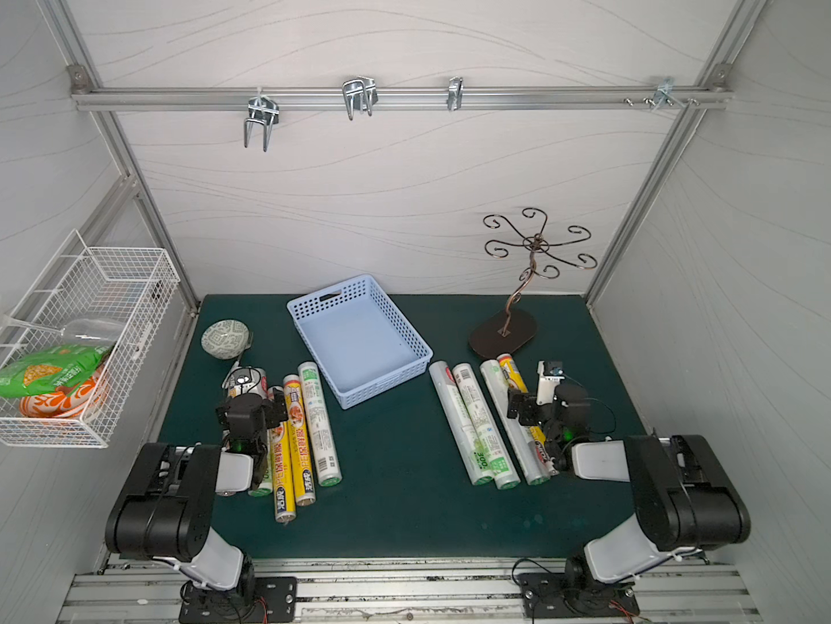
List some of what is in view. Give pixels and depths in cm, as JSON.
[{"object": "bronze jewelry tree stand", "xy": [506, 330], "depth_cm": 113.4}, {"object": "orange snack bag", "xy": [66, 402], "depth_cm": 63.5}, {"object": "green snack bag", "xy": [57, 368], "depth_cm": 55.4}]
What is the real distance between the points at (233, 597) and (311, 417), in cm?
38.2
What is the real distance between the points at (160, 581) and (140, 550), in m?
0.421
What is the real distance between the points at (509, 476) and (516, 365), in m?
0.303
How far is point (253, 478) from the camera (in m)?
0.703
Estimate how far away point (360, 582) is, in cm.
77.5
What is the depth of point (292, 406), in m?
0.963
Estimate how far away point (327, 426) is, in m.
0.940
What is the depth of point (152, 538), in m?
0.445
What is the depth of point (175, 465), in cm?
52.8
